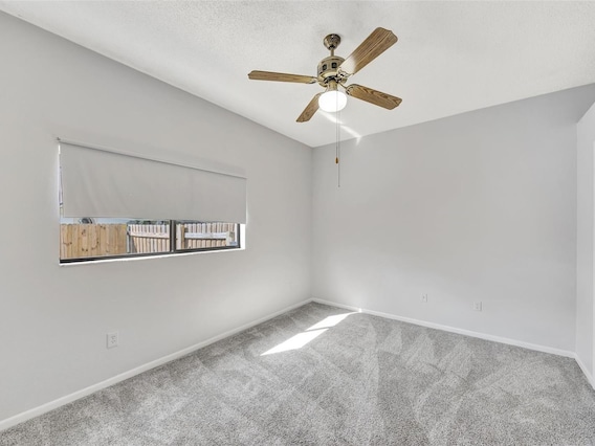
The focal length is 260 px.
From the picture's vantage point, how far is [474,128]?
298cm

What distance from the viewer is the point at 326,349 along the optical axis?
8.93 feet

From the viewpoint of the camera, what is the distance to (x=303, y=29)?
5.77ft

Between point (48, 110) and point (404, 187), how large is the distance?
357 centimetres

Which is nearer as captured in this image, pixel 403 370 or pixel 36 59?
pixel 36 59

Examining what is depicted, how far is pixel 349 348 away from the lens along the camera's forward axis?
2739 millimetres

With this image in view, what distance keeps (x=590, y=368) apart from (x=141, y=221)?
402 cm

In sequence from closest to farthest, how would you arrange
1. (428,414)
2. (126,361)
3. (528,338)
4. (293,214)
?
1. (428,414)
2. (126,361)
3. (528,338)
4. (293,214)

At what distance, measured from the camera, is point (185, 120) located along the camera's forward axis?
104 inches

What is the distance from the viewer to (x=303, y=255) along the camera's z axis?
4.23m

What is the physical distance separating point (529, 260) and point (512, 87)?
5.66 feet

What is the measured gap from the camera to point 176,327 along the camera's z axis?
257 cm

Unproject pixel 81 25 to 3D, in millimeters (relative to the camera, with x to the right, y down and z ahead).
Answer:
(-1458, -1332, 1796)

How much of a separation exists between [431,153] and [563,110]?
1.20 meters

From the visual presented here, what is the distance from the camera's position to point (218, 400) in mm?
1942

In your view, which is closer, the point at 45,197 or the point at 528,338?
the point at 45,197

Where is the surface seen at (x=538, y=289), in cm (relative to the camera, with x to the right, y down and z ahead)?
(246, 68, 263)

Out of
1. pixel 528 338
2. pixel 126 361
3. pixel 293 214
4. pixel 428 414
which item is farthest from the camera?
pixel 293 214

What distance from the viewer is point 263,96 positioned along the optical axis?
8.85 feet

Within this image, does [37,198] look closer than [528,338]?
Yes

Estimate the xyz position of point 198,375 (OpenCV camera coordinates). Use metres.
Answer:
(-0.85, 1.31, 2.27)

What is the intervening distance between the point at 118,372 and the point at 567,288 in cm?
413

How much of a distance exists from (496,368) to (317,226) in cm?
277
